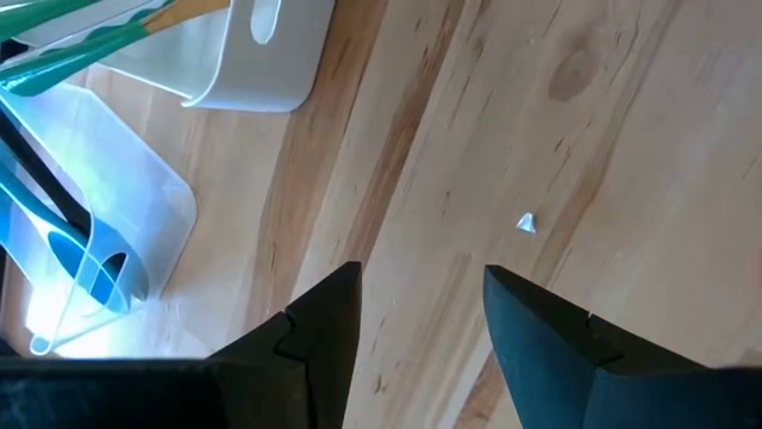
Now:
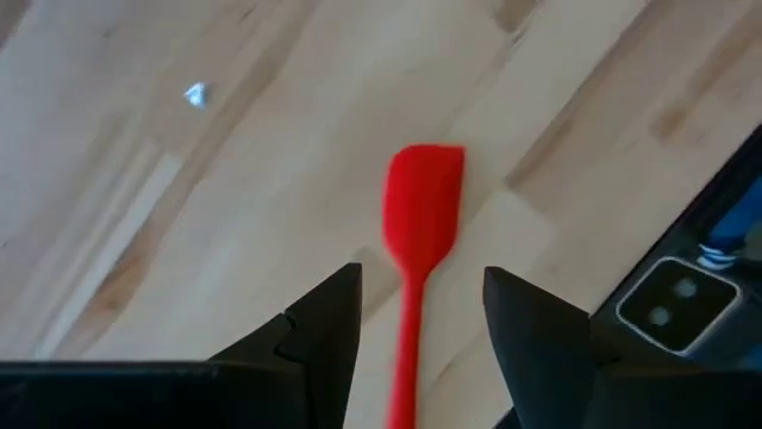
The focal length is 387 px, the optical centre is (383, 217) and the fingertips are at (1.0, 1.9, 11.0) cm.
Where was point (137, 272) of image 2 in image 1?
[497, 385]
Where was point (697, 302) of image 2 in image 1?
out of view
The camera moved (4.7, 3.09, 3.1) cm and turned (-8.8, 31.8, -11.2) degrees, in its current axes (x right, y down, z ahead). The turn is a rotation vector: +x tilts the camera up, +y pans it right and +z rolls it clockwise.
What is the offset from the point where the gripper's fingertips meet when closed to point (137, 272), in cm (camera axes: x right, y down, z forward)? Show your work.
Same point in image 1: (497, 385)
Lens distortion: small
Corrected for the turn = (497, 385) rotated by (8.8, -31.8, 11.2) degrees = (249, 316)
Parallax in x = 249 - 137 = 112 px
Pixels from centre = 249 - 383 = -134 px
Depth = (focal length × move right - pixels from centre × move ahead) / parallax = (387 × 4.7 - (-134) × 3.1) / 112 = (1818.9 - (-415.4)) / 112 = 2234.3 / 112 = 19.9 cm
Right of the camera ≈ -12.8 cm
Down from the camera ≈ 2.8 cm
Offset = (right, down, depth) - fingertips = (-12.8, 2.8, 19.9) - (1.0, 1.9, 11.0) = (-13.8, 0.9, 8.9) cm
Between the fingers? no
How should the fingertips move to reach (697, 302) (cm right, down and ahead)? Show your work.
Same point in image 1: out of view, so can't triangulate
Depth by eye ≈ 18.1 cm
Right of the camera ≈ 14.9 cm
Down from the camera ≈ 4.0 cm
Offset = (right, down, depth) - fingertips = (14.9, 4.0, 18.1) - (1.0, 1.9, 11.0) = (13.9, 2.1, 7.1) cm
Between the fingers? no
